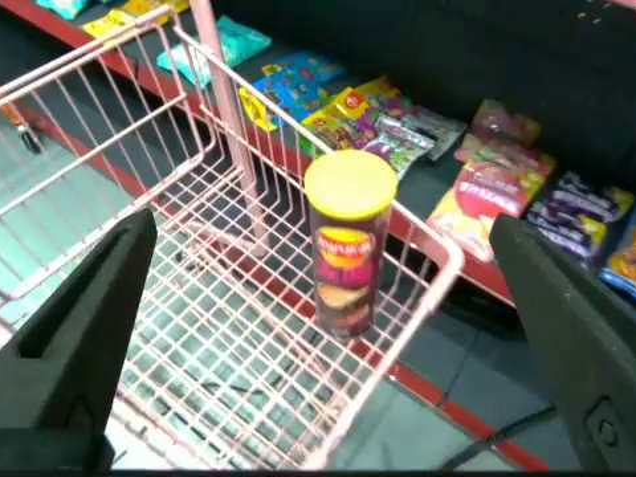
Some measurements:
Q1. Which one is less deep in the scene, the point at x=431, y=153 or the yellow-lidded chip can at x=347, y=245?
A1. the yellow-lidded chip can at x=347, y=245

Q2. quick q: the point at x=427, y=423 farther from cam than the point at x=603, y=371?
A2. yes

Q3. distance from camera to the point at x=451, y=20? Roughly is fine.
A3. approximately 0.74 m

